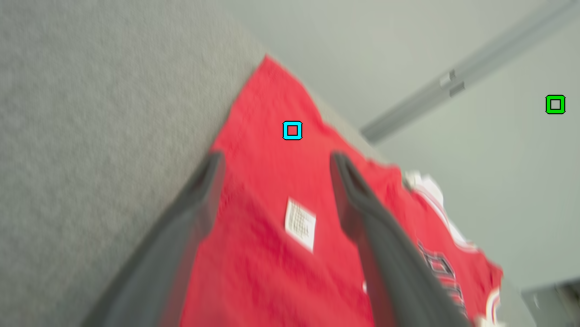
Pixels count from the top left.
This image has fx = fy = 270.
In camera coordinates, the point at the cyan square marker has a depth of 23.6 cm.
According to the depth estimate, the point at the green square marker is 62.8 cm from the camera.
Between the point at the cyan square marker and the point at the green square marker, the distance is 74.0 cm.
